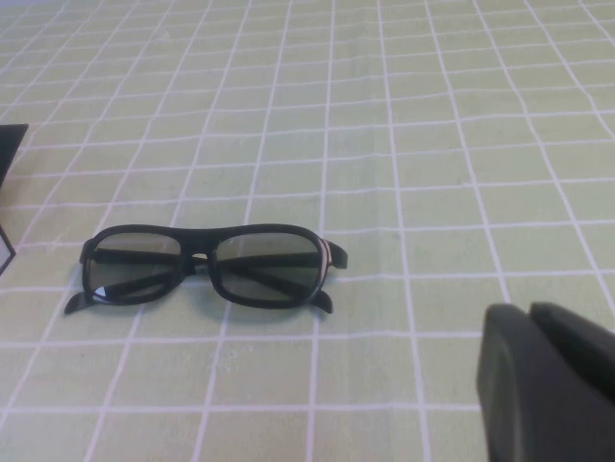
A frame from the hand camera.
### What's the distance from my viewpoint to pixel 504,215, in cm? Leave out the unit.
35.2

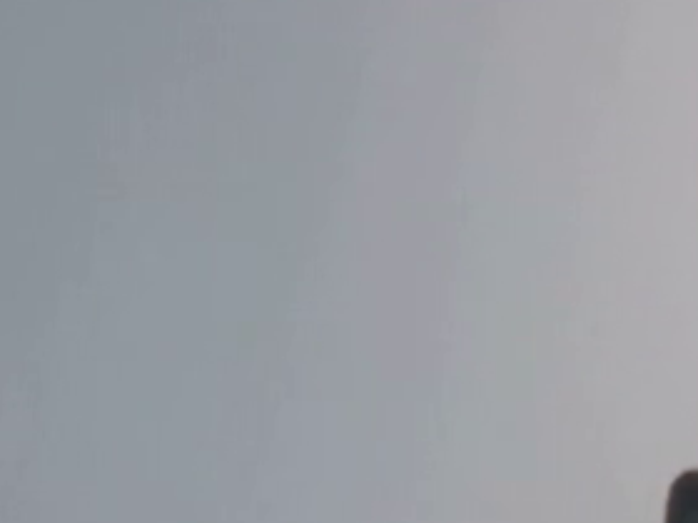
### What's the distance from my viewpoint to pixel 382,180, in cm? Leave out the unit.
76.0

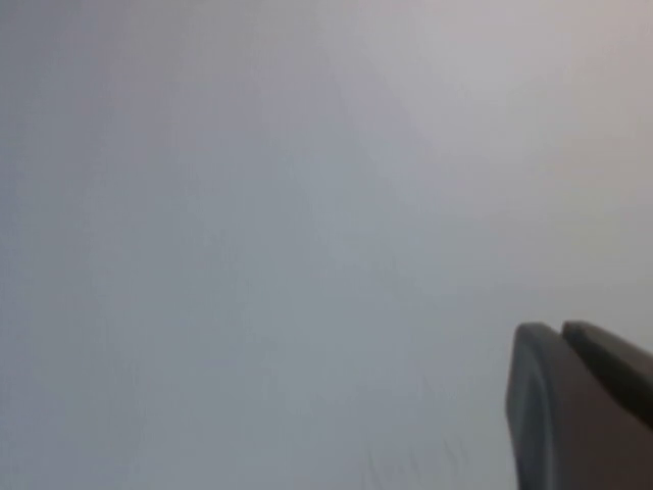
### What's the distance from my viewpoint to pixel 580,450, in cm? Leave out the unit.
7.3

